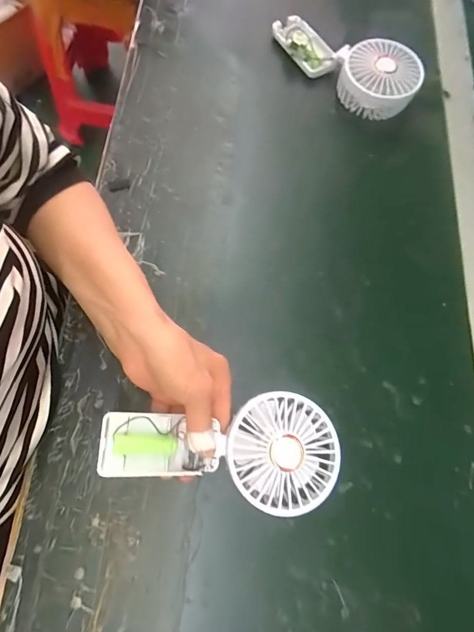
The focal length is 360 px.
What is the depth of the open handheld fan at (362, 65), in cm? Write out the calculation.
Opposite edges: (272, 36), (425, 75)
True span ≈ 18.7 cm
Span in pixels = √((425 - 272)² + (75 - 36)²) = 158 px
Depth = focal length × true span / span in pixels = 360 × 18.7 / 158 = 42.6 cm
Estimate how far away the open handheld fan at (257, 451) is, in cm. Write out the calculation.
Opposite edges: (105, 415), (340, 469)
True span ≈ 18.7 cm
Span in pixels = √((340 - 105)² + (469 - 415)²) = 241 px
Depth = focal length × true span / span in pixels = 360 × 18.7 / 241 = 27.9 cm
